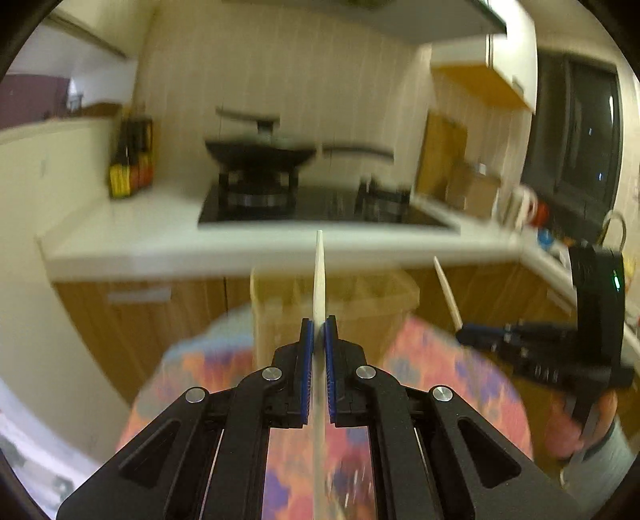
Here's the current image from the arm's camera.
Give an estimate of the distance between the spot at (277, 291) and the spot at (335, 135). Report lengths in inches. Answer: 33.3 inches.
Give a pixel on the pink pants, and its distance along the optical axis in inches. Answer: I can't find the pink pants in this picture.
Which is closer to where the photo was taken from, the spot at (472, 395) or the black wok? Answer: The spot at (472, 395).
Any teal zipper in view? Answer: No.
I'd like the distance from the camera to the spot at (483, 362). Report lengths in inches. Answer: 14.6 inches.
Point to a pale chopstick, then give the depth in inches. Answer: (319, 276), 5.7 inches
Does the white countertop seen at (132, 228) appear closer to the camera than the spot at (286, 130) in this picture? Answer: Yes.
